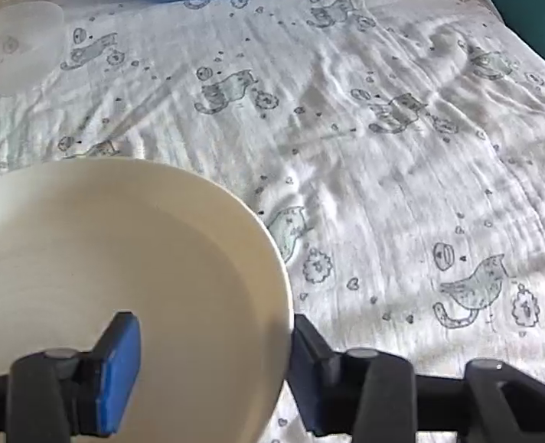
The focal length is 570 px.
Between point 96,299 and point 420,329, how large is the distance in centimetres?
13.4

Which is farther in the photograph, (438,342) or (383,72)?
(383,72)

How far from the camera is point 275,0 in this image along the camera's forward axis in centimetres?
43.1

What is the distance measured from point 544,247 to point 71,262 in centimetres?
21.7

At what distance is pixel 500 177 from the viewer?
0.964 feet

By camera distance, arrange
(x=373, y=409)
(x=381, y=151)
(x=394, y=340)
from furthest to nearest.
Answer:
1. (x=381, y=151)
2. (x=394, y=340)
3. (x=373, y=409)

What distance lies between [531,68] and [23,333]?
1.194ft

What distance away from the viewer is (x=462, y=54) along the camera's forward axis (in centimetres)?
37.4

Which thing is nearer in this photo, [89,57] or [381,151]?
[381,151]

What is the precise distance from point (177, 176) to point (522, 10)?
1.395ft

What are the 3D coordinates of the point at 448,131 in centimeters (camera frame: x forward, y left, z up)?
(31.9, -10.4, 5.1)

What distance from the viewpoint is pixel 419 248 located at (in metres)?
0.264

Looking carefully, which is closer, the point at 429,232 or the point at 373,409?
the point at 373,409

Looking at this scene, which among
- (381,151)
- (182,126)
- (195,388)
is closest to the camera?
(195,388)

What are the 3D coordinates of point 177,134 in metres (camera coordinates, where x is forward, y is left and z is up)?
(0.332, 0.056, 0.052)

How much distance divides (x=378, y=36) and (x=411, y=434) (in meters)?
0.363

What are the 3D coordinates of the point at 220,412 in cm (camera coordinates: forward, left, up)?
(14.0, 1.2, -4.9)

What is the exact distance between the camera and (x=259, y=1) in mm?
431

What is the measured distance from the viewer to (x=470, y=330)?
233 mm

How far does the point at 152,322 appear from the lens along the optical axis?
16.5 centimetres

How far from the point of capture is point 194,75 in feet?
1.219

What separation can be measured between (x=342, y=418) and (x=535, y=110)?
298 millimetres

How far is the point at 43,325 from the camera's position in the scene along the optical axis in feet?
0.565
